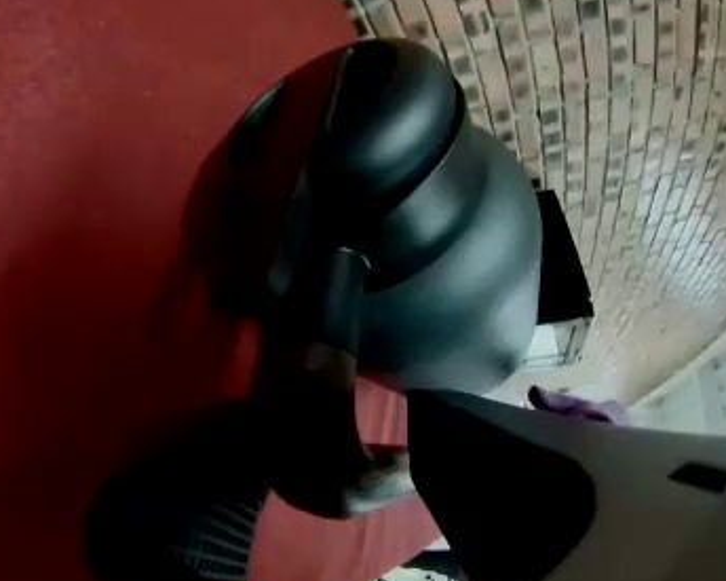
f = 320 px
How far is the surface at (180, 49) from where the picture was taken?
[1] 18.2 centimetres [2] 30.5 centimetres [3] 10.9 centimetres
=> 3
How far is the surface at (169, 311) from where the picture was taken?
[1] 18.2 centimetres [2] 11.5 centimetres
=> 2
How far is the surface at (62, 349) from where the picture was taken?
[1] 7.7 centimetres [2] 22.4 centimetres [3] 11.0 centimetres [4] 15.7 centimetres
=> 1
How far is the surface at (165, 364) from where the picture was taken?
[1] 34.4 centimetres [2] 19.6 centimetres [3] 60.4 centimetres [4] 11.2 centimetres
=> 4
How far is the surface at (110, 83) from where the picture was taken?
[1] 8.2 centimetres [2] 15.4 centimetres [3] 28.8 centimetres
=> 1
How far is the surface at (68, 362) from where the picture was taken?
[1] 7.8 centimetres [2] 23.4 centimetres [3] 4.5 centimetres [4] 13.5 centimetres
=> 1
